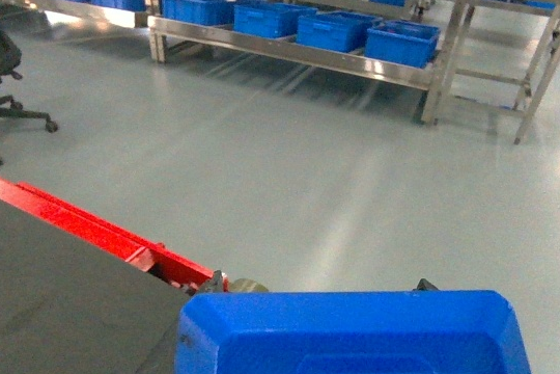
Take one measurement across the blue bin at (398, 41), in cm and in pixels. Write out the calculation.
True size ≈ 37.3 cm
Opposite edges: (368, 36), (434, 48)
Apparent size = √((434 − 368)² + (48 − 36)²) = 67 px
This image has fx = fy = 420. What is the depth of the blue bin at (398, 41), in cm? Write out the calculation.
Depth = focal length × true size ÷ apparent size = 420 × 37.3 ÷ 67 = 233.8 cm
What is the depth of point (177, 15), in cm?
275.5
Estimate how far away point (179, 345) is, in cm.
7.3
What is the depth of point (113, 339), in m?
0.378
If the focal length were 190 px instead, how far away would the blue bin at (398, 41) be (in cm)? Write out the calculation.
Depth = focal length × true size ÷ apparent size = 190 × 37.3 ÷ 67 = 105.8 cm
